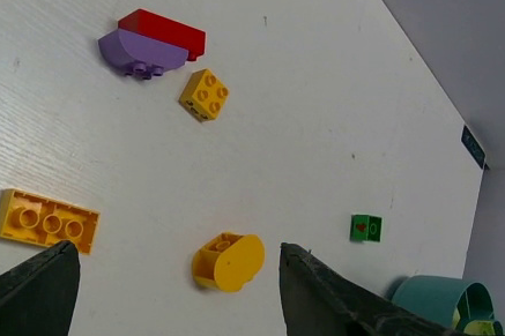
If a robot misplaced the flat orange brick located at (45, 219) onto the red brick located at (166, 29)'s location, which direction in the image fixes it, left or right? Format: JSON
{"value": "left"}
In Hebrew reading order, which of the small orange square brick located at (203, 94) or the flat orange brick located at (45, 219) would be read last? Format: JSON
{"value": "the flat orange brick"}
